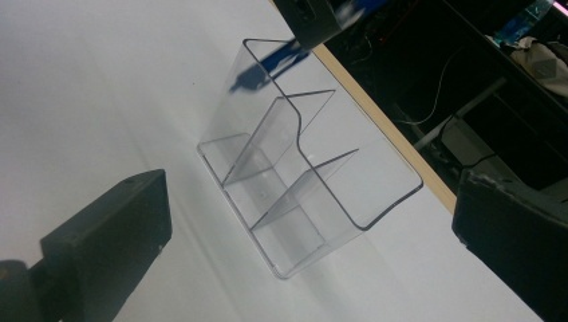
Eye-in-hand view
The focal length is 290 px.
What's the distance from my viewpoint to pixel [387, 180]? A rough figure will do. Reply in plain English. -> The depth is 7 inches.
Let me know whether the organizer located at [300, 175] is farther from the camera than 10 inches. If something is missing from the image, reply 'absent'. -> No.
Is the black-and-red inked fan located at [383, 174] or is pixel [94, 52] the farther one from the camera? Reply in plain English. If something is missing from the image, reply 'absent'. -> absent
